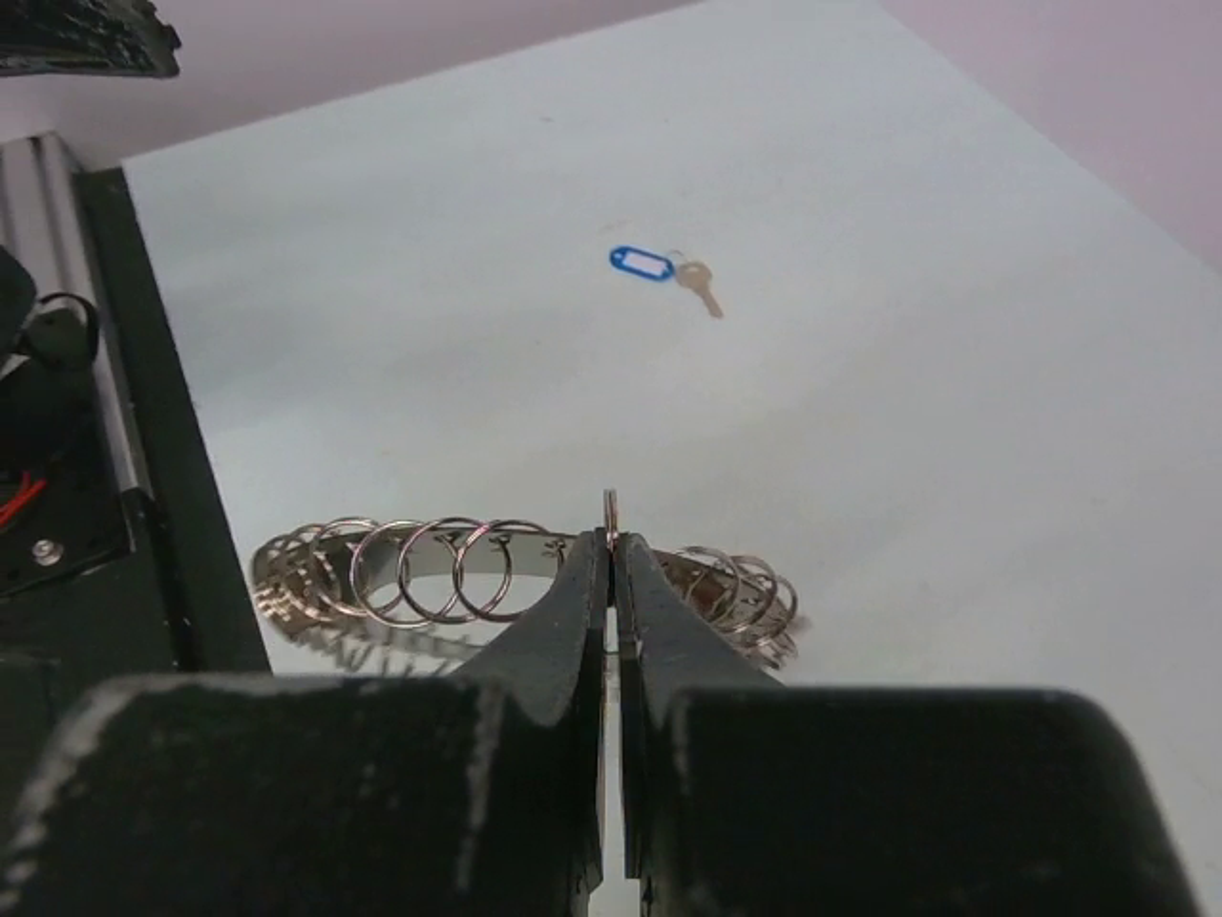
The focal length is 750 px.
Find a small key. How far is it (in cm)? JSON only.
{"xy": [694, 276], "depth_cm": 53.4}
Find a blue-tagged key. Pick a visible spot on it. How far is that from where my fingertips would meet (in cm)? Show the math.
Where the fingertips would meet: at (613, 547), depth: about 14.9 cm
Blue-tagged key: at (631, 258), depth: about 54.0 cm
Ahead = object depth - fingertip depth = 54.0 - 14.9 = 39.1 cm
Right of the fingertips: about 0.9 cm
Down from the fingertips: about -16.4 cm
Distance = sqrt(ahead^2 + right^2 + down^2) = sqrt(39.1^2 + 0.9^2 + (-16.4)^2) = 42.4 cm
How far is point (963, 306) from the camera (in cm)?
52.7
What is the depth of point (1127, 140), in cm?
56.8
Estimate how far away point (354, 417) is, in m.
0.47
